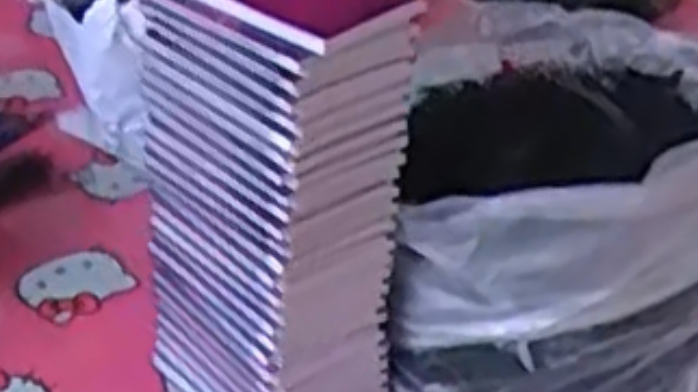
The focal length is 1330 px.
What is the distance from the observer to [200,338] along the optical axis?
82.1cm

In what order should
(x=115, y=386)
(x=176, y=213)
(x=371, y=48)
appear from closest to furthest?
(x=371, y=48), (x=176, y=213), (x=115, y=386)

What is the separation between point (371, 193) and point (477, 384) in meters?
0.154

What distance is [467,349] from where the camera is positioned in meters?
0.835

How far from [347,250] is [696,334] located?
0.820 ft

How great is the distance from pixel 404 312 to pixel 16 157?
436mm

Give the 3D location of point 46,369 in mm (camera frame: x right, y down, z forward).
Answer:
(-205, 118, 886)

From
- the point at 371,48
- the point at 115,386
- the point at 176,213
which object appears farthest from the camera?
the point at 115,386

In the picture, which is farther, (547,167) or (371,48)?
(547,167)

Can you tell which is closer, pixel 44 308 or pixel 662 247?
pixel 662 247

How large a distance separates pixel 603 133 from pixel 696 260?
103mm

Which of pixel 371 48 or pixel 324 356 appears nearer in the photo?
pixel 371 48

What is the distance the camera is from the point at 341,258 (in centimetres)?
76.1

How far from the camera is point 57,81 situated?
121.7 cm

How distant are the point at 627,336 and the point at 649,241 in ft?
0.230

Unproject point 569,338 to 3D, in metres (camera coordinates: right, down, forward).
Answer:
(0.135, 0.088, 0.832)

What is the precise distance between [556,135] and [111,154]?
41.4cm

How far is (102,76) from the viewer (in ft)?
3.691

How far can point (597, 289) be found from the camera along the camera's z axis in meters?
0.809

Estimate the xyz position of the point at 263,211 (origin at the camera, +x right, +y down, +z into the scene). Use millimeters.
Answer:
(-46, 8, 711)

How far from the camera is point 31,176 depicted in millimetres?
1082

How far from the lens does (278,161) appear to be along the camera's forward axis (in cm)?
69.7

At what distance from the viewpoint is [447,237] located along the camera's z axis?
0.786m
